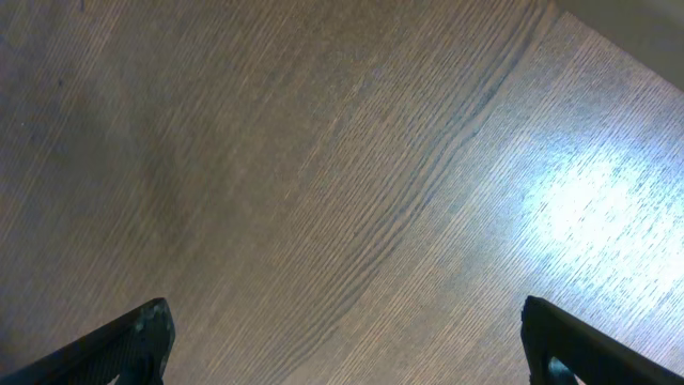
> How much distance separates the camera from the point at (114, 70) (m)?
About 0.273 m
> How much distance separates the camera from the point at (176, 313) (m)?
About 0.293 m
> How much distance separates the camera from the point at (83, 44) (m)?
About 0.272 m
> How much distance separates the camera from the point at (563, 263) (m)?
About 0.270 m
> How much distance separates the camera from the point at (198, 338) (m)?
About 0.294 m
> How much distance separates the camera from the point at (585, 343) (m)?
About 0.070 m
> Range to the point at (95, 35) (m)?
About 0.271 m
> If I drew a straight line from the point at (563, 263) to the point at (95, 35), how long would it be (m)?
About 0.410 m
